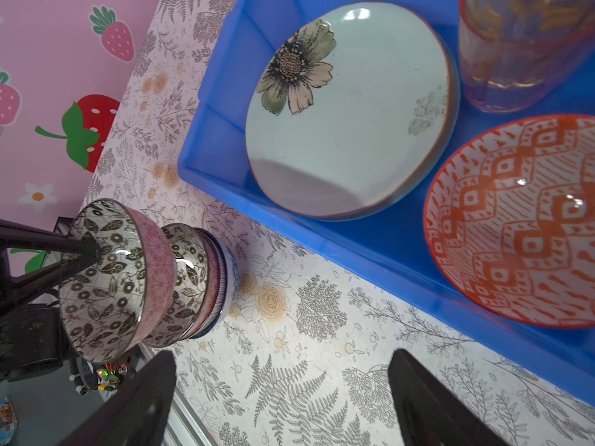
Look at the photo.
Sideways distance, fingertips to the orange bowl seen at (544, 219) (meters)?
0.189 m right

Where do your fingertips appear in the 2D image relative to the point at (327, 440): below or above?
above

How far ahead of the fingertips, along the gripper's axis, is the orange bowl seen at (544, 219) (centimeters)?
9.9 cm

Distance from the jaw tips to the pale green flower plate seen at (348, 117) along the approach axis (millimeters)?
205 mm

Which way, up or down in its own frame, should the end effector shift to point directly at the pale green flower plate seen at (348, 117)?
up

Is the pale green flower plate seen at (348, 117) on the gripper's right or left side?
right

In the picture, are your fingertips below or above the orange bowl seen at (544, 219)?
below

